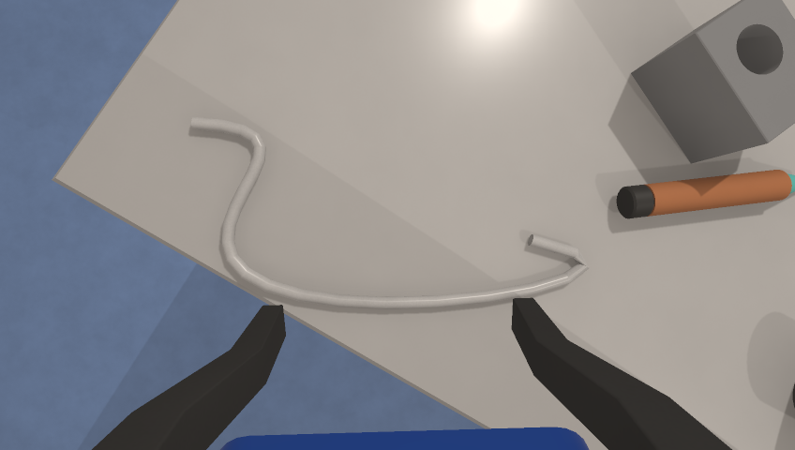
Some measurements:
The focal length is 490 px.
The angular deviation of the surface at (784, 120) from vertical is 90 degrees.
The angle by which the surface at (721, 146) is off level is 90 degrees.
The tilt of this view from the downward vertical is 8 degrees.
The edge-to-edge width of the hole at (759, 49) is 2.5 cm.
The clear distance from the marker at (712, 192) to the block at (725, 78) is 0.9 cm.
